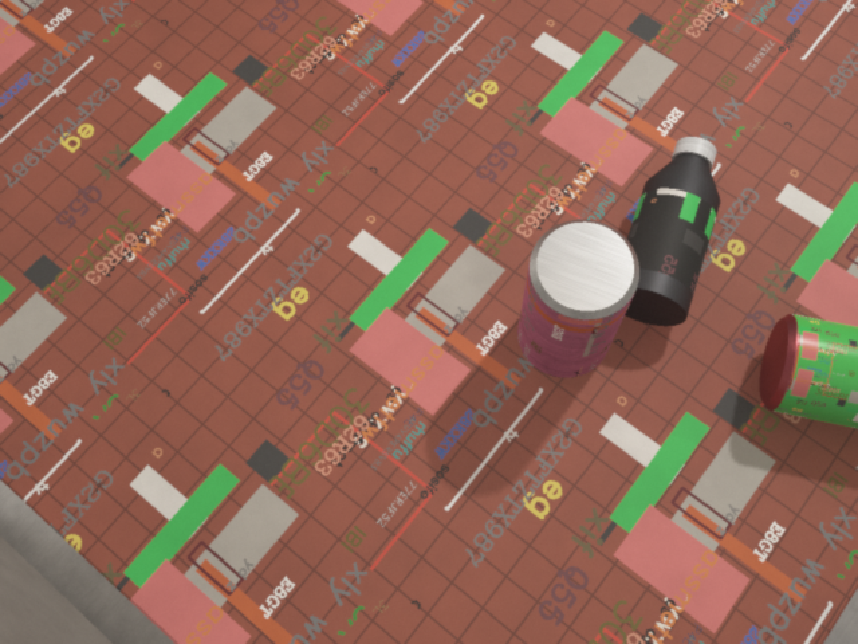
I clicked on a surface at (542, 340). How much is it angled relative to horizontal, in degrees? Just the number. 90
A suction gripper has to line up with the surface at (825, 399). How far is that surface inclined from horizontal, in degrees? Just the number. 55
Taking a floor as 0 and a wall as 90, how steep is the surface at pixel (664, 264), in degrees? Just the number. 1
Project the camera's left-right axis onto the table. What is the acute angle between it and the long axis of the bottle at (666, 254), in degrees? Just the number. 70
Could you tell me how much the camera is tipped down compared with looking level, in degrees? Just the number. 69
